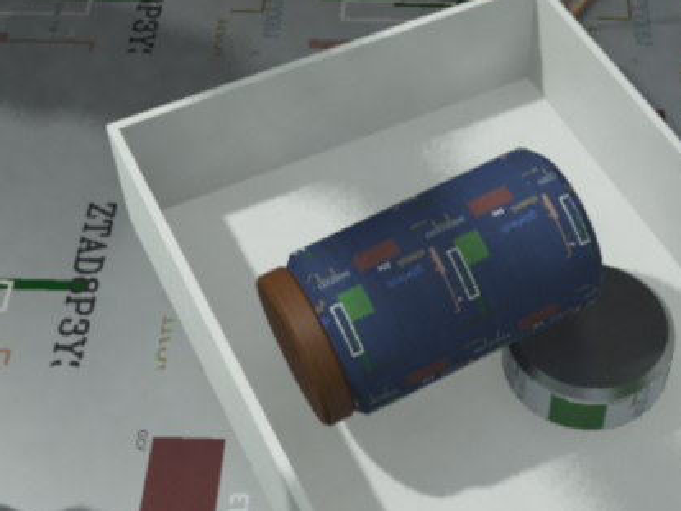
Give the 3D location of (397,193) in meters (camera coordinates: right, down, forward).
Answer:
(0.033, -0.036, 0.766)

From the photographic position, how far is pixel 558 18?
0.753 m

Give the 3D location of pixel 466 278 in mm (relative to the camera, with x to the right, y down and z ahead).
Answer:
(56, 10, 594)

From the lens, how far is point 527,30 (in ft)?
2.591

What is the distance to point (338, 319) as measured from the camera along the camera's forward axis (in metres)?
0.584

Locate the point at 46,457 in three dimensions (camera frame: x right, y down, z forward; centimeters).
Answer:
(-14.4, 9.9, 67.2)

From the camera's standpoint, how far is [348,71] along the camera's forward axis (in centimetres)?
75.0

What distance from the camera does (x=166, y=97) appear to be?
0.827 m

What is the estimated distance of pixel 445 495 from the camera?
0.644 meters

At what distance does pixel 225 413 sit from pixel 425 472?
0.350 ft

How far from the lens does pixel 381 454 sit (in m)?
0.660

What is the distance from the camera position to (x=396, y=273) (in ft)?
1.940

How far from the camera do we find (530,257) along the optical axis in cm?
59.9
